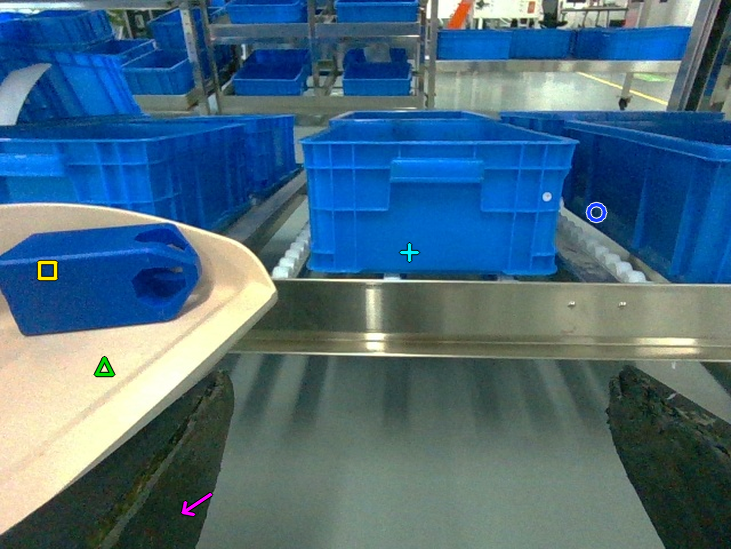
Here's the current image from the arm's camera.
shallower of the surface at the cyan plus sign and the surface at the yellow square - the surface at the yellow square
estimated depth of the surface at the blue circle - 78.8 centimetres
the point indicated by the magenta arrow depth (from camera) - 7.9 centimetres
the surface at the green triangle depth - 24.0 centimetres
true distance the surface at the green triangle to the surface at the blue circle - 77.8 centimetres
